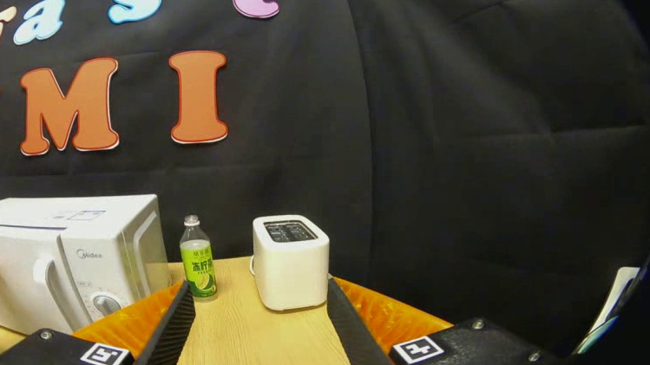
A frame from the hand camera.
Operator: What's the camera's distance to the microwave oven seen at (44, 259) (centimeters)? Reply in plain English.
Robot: The distance between the lens and the microwave oven seen at (44, 259) is 19 centimeters.
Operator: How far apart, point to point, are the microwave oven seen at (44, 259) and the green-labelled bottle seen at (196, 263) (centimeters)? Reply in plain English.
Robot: The real-world distance between the microwave oven seen at (44, 259) and the green-labelled bottle seen at (196, 263) is approximately 30 centimeters.
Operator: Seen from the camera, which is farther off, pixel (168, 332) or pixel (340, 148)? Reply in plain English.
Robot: Of pixel (168, 332) and pixel (340, 148), the one with the larger depth is pixel (340, 148).
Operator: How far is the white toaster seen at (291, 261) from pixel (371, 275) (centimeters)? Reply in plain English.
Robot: Straight-line distance, the white toaster seen at (291, 261) to pixel (371, 275): 62 centimeters.
